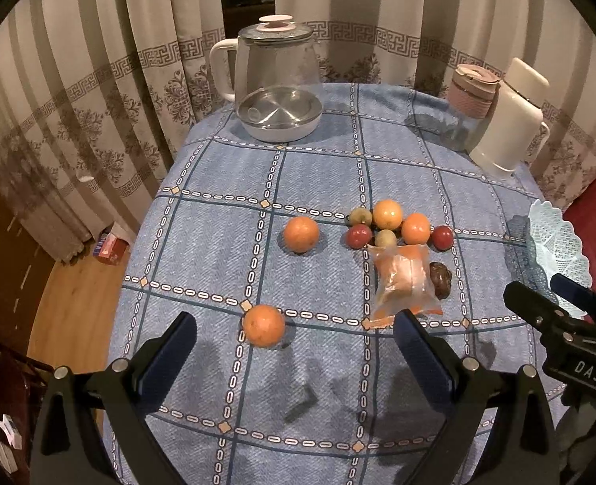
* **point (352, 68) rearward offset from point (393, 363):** 25.0 cm
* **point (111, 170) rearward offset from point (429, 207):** 28.3 cm
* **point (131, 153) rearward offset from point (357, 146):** 24.7 cm
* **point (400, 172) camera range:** 34.0 cm
